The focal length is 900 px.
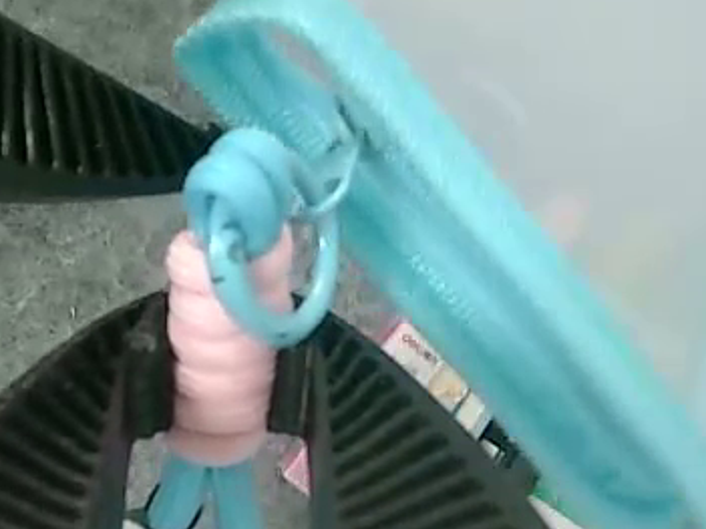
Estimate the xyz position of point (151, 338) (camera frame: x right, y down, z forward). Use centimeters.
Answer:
(-2.6, 0.9, 11.5)

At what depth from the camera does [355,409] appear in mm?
109

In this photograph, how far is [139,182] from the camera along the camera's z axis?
0.115 meters

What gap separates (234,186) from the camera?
0.095 meters

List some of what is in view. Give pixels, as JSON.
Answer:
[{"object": "pouch", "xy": [590, 79]}]

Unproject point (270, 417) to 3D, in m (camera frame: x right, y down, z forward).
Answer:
(-0.011, 0.020, 0.123)

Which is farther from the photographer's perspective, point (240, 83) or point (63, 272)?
point (63, 272)

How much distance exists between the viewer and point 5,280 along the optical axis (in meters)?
0.234

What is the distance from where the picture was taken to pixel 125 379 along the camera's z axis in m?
0.112

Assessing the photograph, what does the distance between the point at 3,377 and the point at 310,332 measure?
5.71 inches

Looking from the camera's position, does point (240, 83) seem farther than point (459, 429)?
Yes

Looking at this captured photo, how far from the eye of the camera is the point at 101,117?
0.110m

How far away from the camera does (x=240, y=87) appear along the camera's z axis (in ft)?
0.438

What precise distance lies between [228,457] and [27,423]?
32 mm

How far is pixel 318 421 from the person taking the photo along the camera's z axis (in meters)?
0.108

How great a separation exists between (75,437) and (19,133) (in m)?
0.034

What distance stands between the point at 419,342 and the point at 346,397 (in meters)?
0.138

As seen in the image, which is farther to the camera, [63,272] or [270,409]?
[63,272]
